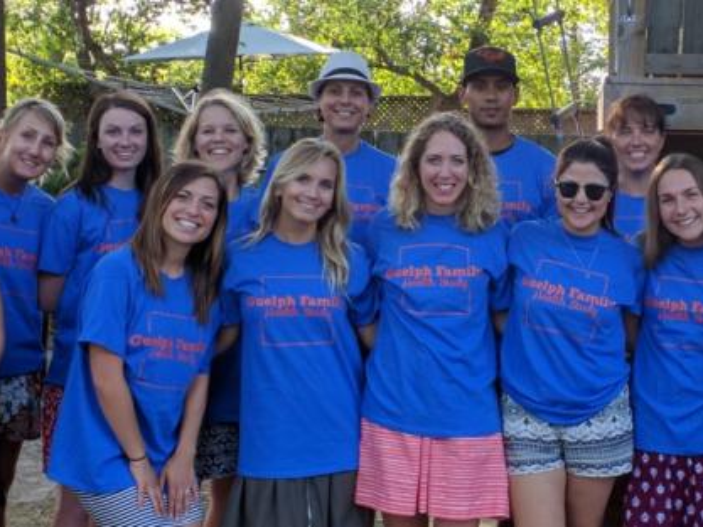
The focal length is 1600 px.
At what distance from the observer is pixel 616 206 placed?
4.85 meters

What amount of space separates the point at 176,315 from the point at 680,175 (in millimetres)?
1408

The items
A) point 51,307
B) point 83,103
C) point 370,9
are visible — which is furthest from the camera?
point 370,9

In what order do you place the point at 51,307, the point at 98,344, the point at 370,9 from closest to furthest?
the point at 98,344
the point at 51,307
the point at 370,9

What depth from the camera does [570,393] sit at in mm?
4299

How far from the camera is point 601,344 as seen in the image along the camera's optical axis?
4321 millimetres

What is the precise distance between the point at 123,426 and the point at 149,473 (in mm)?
150

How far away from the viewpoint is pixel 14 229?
4895 mm

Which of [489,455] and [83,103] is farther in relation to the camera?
[83,103]

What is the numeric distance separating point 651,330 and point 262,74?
2405 cm

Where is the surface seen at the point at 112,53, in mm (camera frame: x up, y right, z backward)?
(3071, -3464, -23784)

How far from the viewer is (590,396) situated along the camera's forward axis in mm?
4309

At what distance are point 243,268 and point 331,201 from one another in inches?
11.9

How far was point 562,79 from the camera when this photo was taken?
30.0 m

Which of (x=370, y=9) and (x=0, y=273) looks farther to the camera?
(x=370, y=9)

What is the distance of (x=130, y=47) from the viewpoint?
23.7 meters

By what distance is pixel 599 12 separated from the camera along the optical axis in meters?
29.1

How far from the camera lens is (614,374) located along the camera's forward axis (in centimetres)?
434

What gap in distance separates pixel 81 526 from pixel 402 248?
1.30 meters

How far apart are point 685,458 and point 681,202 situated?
704 millimetres

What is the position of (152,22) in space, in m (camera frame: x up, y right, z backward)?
(3.54, -2.90, -23.93)

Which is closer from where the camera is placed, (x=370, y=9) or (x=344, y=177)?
(x=344, y=177)

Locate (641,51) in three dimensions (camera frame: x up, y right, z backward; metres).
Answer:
(0.88, 1.20, -6.57)
